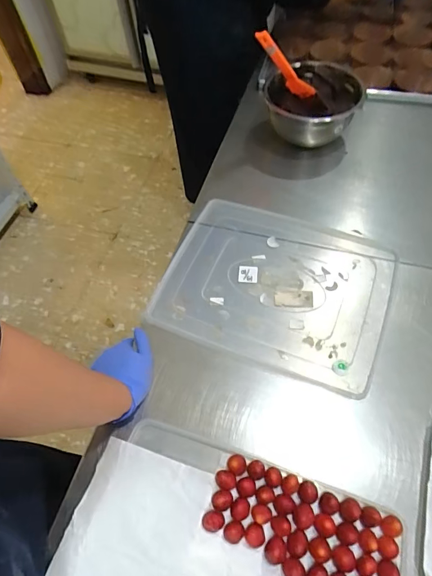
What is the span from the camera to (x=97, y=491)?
0.494 meters

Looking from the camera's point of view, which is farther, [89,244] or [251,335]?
[89,244]

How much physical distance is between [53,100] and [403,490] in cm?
221.7

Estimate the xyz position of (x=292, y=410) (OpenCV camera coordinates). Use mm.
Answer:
(107, 171, 551)

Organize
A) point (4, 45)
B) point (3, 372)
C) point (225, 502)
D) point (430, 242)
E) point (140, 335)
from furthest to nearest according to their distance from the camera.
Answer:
point (4, 45), point (430, 242), point (140, 335), point (225, 502), point (3, 372)

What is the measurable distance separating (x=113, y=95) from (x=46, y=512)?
6.549ft

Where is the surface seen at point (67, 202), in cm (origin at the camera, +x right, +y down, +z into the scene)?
(-66.7, -38.6, 176.4)

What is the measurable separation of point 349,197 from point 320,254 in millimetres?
145

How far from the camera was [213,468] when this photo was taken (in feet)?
1.656

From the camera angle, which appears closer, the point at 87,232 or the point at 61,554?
the point at 61,554

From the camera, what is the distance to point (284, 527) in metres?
0.454

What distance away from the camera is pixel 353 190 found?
2.456 ft

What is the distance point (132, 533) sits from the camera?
1.545 feet

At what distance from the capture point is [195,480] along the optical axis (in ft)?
1.636

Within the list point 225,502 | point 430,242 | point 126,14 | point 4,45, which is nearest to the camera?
point 225,502

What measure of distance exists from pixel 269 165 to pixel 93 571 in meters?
0.741

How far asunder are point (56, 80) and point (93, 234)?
0.996 m

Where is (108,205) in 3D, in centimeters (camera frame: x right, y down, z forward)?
(-47.3, -36.4, 172.5)

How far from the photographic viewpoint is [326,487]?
0.496 metres

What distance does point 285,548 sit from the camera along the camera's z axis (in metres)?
0.451

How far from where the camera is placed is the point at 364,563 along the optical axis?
1.424 feet

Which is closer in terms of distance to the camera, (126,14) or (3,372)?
(3,372)

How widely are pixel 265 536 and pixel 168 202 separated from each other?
1477mm
